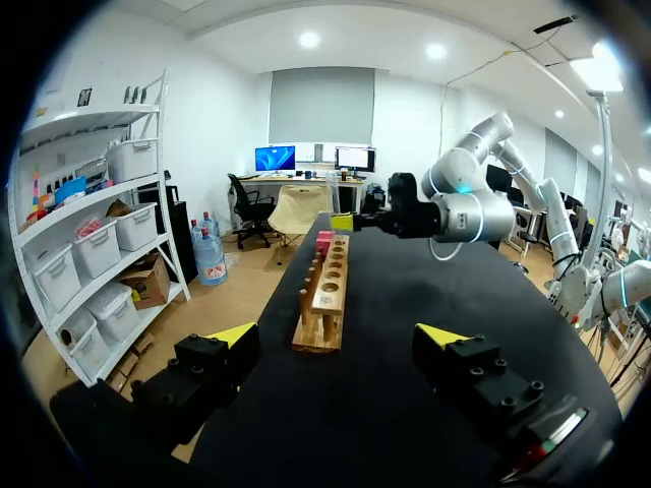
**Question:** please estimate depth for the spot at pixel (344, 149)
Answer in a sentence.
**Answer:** The spot at pixel (344, 149) lies at roughly 2.6 m from the camera.

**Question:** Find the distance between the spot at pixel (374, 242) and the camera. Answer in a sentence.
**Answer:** Looking through the camera, the spot at pixel (374, 242) is about 0.7 m away.

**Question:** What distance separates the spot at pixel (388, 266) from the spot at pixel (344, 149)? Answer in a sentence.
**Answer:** Measured point to point, the spot at pixel (388, 266) and the spot at pixel (344, 149) are 2.5 m apart.

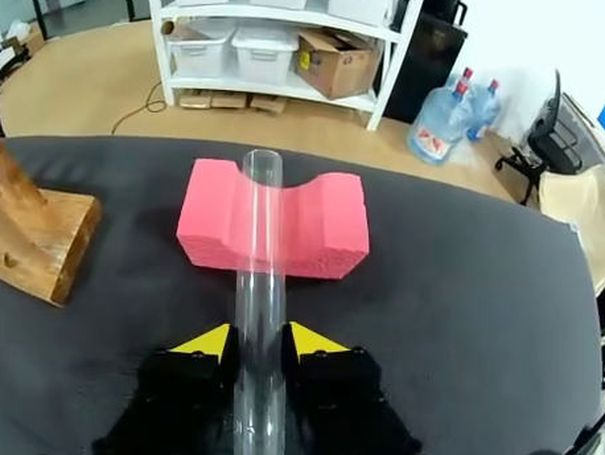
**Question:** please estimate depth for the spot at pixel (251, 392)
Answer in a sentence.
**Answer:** The spot at pixel (251, 392) lies at roughly 0.1 m from the camera.

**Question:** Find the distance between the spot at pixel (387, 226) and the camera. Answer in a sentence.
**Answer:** Looking through the camera, the spot at pixel (387, 226) is about 0.2 m away.

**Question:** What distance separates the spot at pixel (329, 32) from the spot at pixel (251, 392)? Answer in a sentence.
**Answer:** Measured point to point, the spot at pixel (329, 32) and the spot at pixel (251, 392) are 1.5 m apart.

